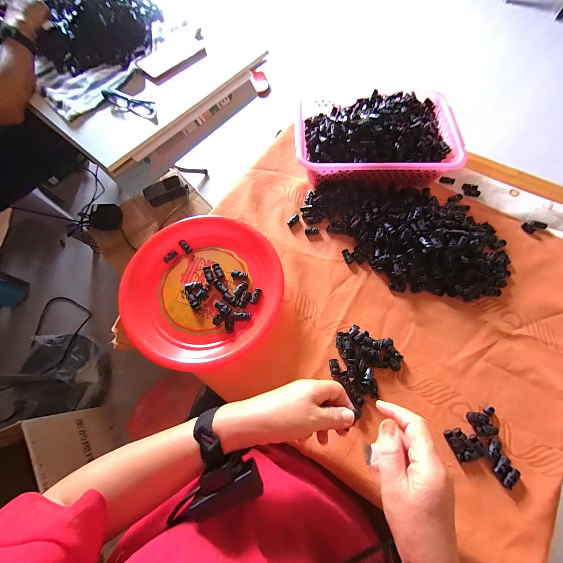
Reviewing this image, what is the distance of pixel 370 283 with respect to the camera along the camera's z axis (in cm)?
45.3

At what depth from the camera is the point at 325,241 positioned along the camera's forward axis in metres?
0.488

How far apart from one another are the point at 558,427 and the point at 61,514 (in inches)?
23.77

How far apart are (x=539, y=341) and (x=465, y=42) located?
2.505 metres

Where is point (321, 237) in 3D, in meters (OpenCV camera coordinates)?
(0.077, -0.085, 0.490)

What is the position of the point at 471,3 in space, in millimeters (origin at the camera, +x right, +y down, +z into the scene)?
(1270, -1859, 1711)

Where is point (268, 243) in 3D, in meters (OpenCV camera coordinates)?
(-0.023, -0.067, 0.447)

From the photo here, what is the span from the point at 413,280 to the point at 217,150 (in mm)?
1086

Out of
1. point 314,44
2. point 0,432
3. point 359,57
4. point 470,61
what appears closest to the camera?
point 0,432

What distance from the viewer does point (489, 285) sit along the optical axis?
43.8cm

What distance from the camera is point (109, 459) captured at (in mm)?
272

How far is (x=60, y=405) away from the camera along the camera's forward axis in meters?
0.811

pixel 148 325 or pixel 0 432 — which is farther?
pixel 0 432

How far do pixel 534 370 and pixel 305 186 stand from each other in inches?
19.62

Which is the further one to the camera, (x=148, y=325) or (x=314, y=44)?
(x=314, y=44)

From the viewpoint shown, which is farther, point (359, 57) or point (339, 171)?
point (359, 57)

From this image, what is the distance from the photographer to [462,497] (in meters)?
0.346

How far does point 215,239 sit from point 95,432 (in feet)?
2.328

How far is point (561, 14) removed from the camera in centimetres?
149.8

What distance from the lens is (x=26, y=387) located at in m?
0.827

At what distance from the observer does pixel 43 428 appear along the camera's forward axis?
0.587 meters

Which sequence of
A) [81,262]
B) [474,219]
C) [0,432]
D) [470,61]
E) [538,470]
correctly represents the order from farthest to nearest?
[470,61]
[81,262]
[0,432]
[474,219]
[538,470]

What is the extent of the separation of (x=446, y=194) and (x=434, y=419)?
420 millimetres
